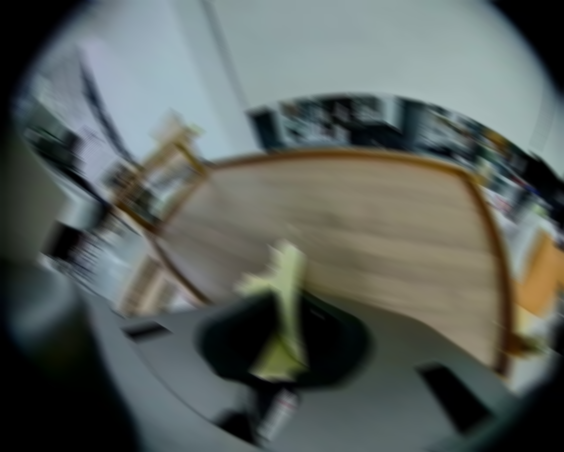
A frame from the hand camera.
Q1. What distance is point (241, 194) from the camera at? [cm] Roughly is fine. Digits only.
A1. 23

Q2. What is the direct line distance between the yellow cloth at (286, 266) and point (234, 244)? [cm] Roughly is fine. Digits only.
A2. 9

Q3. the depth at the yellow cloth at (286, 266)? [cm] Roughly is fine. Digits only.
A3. 12

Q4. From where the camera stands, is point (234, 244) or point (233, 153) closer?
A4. point (234, 244)

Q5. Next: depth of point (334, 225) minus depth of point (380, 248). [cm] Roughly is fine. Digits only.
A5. 3

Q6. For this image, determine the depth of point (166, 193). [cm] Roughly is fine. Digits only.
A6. 64

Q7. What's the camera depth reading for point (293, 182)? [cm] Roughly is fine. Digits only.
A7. 21

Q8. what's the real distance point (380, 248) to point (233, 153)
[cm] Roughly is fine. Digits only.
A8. 81

